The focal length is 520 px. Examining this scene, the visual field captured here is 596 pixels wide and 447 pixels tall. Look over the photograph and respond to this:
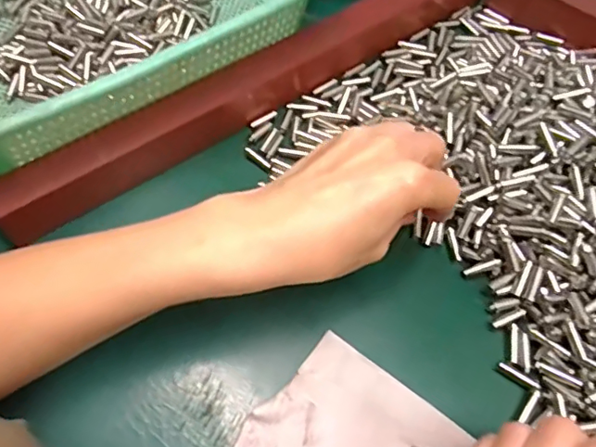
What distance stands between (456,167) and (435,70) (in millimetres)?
97

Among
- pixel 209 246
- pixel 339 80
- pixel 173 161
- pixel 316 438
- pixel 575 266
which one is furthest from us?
pixel 339 80

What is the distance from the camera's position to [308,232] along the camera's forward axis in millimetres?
236

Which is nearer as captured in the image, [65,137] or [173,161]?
[65,137]

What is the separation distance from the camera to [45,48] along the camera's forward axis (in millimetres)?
343

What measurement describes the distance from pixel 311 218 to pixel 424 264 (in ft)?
0.374

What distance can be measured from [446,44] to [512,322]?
0.213 meters

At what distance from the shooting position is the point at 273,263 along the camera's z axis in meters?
0.236

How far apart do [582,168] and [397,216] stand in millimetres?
134

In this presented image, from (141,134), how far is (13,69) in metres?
0.125

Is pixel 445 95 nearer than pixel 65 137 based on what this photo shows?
No

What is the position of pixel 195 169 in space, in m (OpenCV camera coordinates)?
(-0.068, -0.036, 0.336)

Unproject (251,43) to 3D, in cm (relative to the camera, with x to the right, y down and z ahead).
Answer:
(-3.1, -11.9, 33.4)

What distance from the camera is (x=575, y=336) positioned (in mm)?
291

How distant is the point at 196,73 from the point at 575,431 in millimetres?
264

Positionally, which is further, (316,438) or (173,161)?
(173,161)

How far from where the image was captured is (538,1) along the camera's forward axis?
40.2 cm

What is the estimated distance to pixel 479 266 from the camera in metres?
0.318

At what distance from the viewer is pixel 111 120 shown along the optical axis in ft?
0.998

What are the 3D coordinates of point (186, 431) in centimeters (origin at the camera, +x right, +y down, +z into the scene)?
(-5.6, 10.3, 26.6)

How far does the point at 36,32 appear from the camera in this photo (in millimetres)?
349

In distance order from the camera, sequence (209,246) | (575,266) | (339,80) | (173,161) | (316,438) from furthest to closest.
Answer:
(339,80) > (173,161) > (575,266) > (316,438) > (209,246)

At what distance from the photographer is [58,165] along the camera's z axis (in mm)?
283
